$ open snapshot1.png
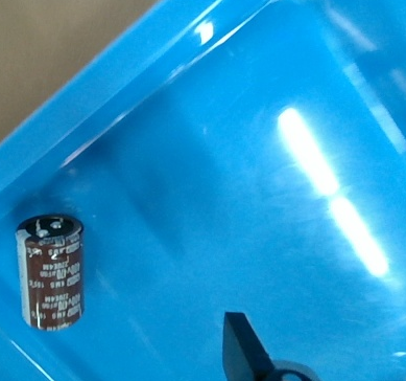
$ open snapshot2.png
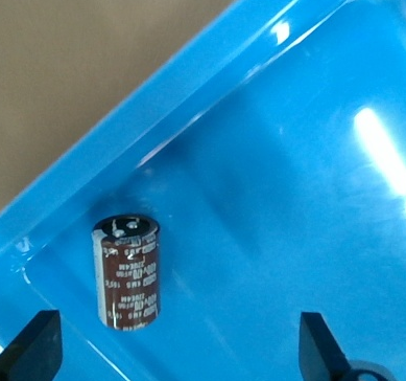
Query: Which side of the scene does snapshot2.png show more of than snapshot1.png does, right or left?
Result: left
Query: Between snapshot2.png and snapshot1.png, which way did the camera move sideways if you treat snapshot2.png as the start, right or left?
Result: right
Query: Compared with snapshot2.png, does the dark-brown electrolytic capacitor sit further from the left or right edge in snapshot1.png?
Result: right
